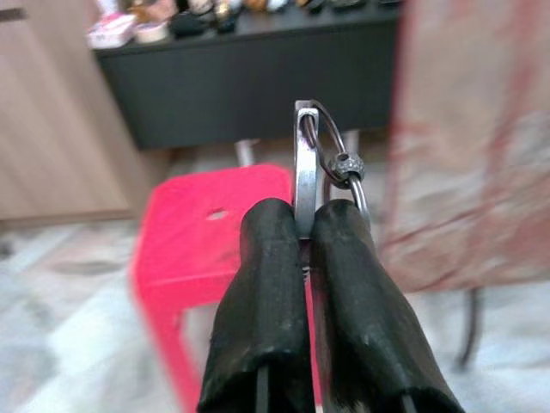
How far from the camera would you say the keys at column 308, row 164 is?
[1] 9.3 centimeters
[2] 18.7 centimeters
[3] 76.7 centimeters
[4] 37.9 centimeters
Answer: [1] 9.3 centimeters
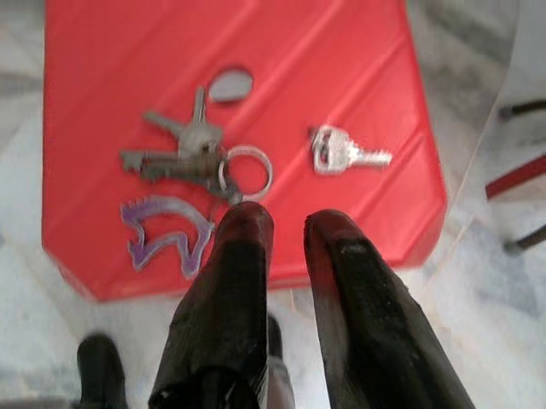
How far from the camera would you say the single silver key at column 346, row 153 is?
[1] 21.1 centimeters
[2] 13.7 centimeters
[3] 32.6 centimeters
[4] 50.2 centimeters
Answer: [1] 21.1 centimeters
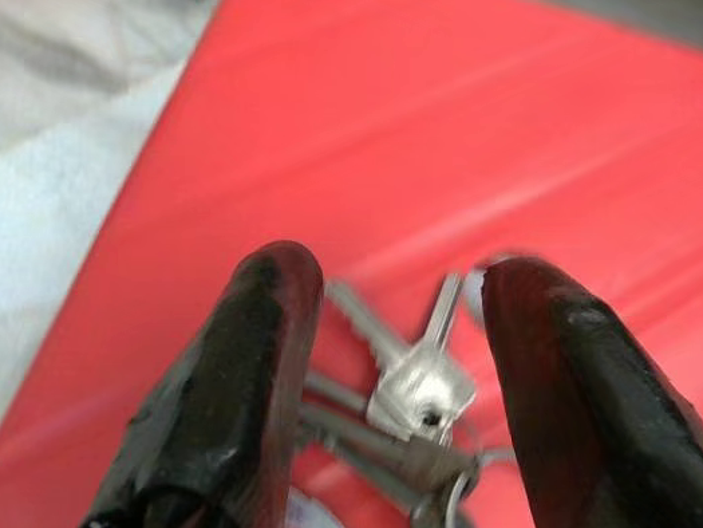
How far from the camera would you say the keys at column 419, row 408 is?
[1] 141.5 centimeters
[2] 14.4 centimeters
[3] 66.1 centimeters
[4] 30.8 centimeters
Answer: [2] 14.4 centimeters
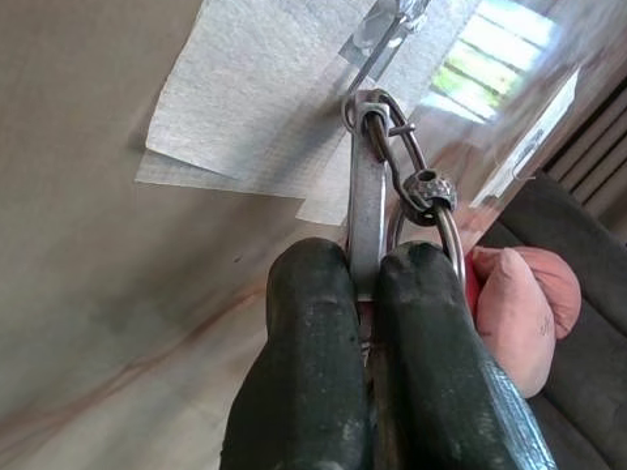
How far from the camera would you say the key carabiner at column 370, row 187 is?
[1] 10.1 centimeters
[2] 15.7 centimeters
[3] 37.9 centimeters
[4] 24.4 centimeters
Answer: [1] 10.1 centimeters
